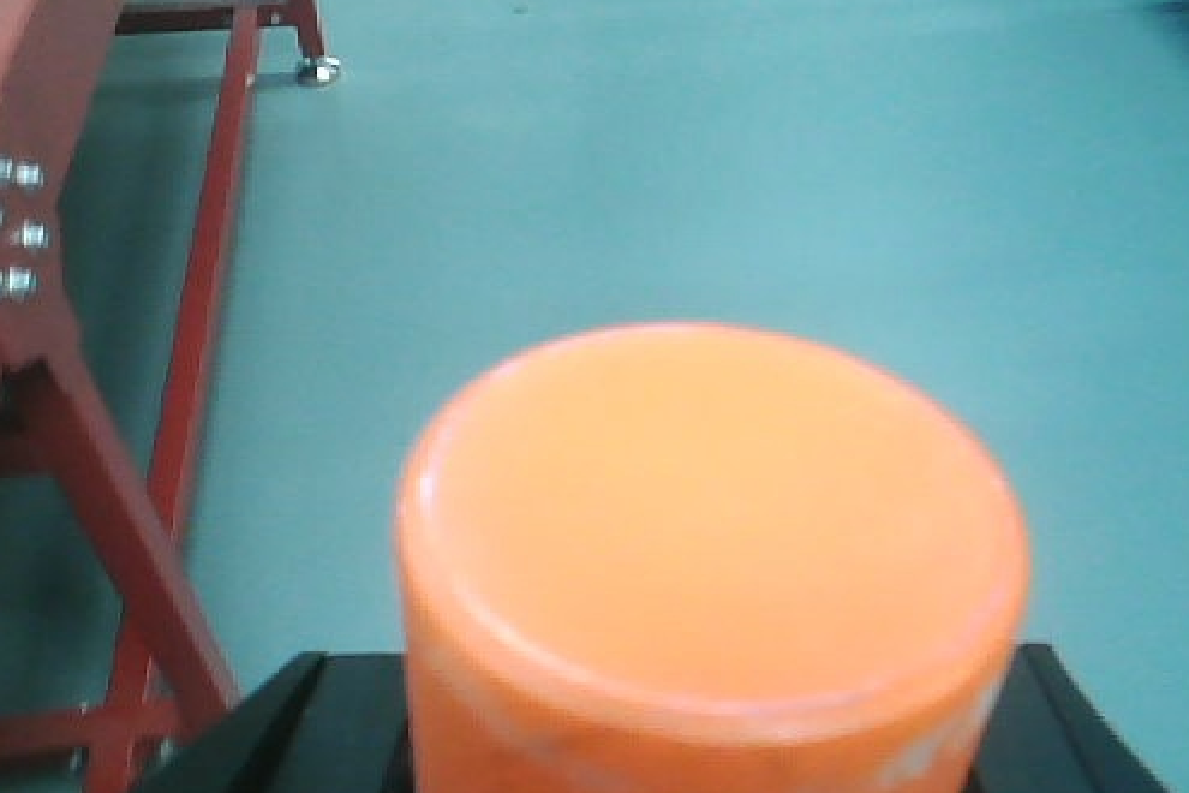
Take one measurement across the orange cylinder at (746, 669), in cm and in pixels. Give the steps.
Actual size ≈ 4.7 cm
Opposite edges: (407, 669), (1007, 669)
Size in the image = 1007 - 407 = 600 px
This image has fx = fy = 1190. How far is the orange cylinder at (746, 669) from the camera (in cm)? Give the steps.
Depth = focal length * actual size / size in the image = 1190 * 4.7 / 600 = 9.3 cm
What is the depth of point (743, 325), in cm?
165.4
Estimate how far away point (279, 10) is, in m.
1.943
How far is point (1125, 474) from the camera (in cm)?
148.9
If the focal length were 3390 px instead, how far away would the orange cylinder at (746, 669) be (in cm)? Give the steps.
Depth = focal length * actual size / size in the image = 3390 * 4.7 / 600 = 26.6 cm
